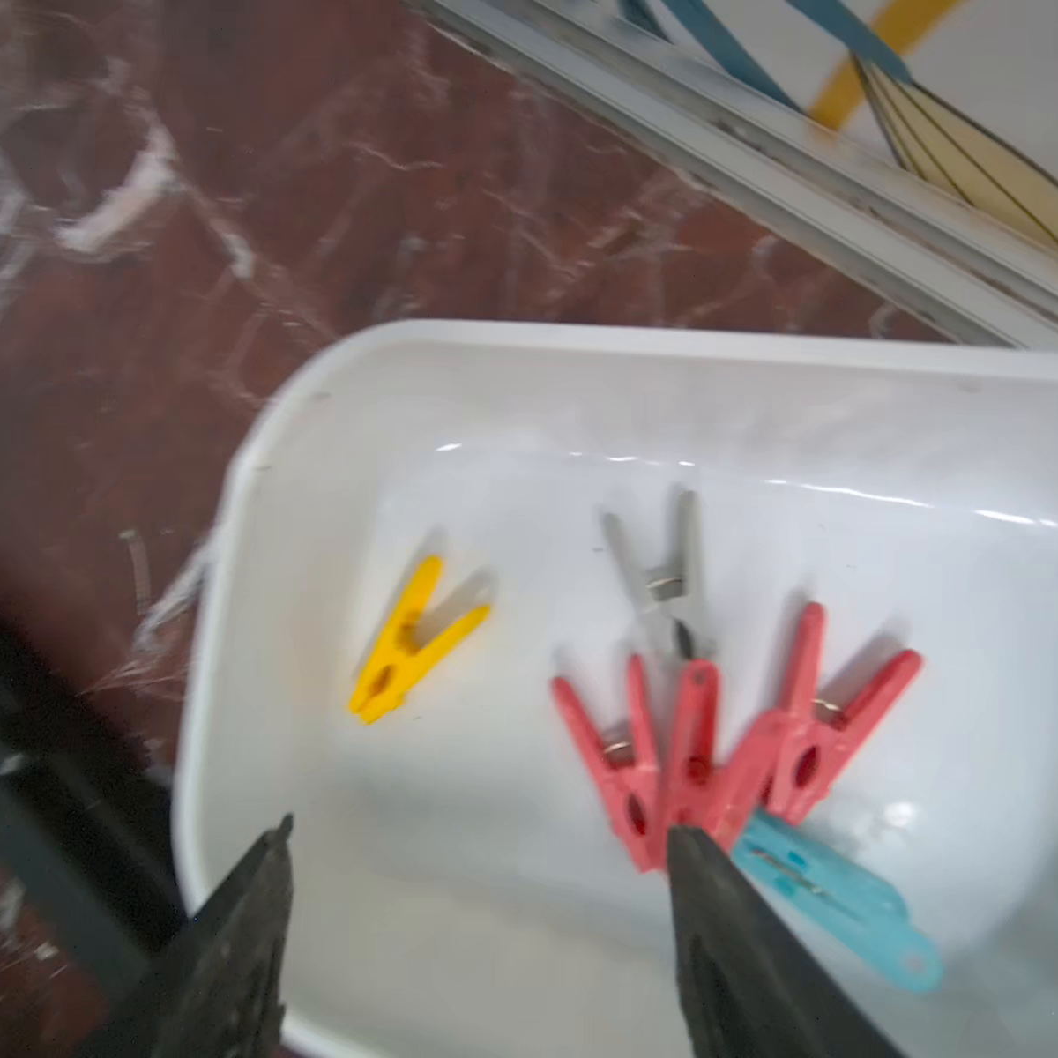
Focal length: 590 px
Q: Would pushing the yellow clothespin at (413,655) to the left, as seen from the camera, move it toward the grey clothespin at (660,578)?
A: no
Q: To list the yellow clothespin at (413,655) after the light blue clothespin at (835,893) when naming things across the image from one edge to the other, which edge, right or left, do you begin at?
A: right
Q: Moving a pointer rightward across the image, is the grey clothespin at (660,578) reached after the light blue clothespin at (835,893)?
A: no
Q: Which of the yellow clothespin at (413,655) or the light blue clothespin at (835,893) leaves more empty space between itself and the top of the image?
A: the light blue clothespin
